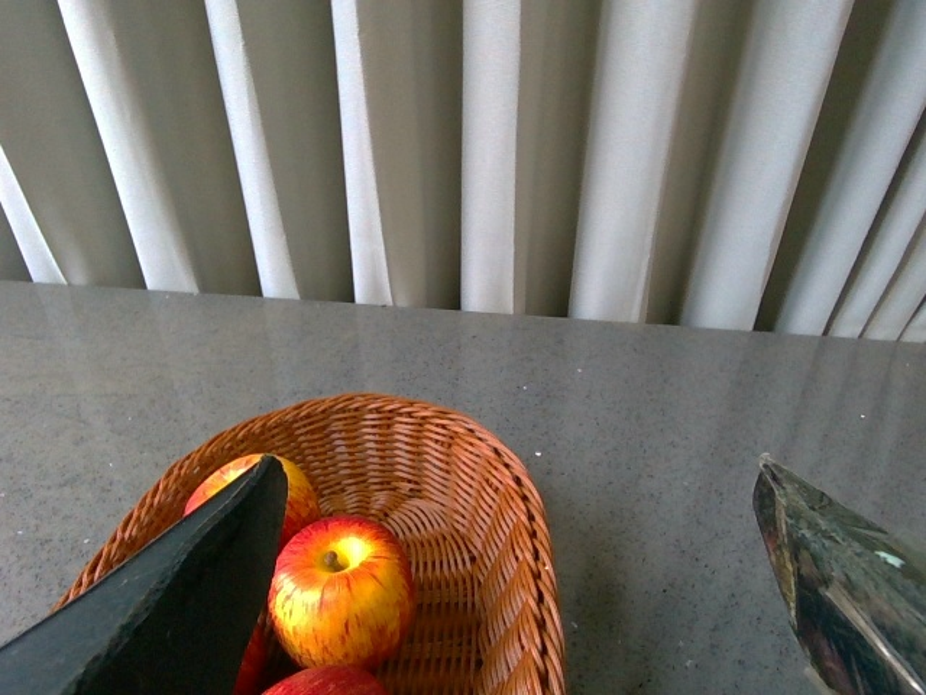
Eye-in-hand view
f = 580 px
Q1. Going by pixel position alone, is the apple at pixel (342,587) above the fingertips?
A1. No.

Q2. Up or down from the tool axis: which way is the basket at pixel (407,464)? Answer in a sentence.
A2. In the end effector's frame, the vertical direction toward the basket at pixel (407,464) is down.

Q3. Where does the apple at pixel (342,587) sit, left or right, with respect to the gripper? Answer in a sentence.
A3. Horizontally, the apple at pixel (342,587) is offset from the gripper to the left.

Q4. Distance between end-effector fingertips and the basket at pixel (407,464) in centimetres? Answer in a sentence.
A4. Measured from the fingertips, the basket is 31.6 cm away.

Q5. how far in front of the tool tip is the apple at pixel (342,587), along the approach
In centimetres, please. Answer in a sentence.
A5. In the pointing direction, the distance still to close between the jaws and the apple at pixel (342,587) is 9.8 cm.

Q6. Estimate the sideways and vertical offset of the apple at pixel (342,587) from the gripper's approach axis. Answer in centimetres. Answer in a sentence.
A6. The in-plane displacement from the gripper axis to the apple at pixel (342,587) amounts to 6.4 cm to the left and 15.5 cm down.

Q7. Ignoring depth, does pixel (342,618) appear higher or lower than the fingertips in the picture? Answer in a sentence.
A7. In the picture, pixel (342,618) appears lower than the fingertips.

